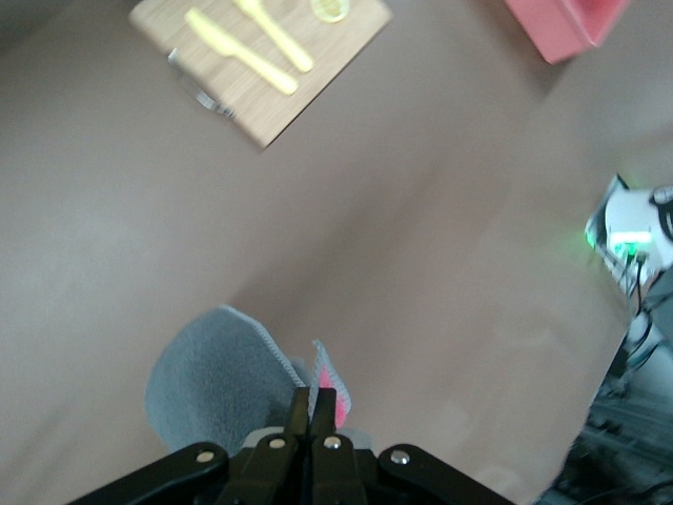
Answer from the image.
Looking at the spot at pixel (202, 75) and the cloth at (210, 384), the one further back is the spot at pixel (202, 75).
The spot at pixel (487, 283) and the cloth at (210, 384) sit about 69.4 cm from each other.
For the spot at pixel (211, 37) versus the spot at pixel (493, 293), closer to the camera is the spot at pixel (211, 37).
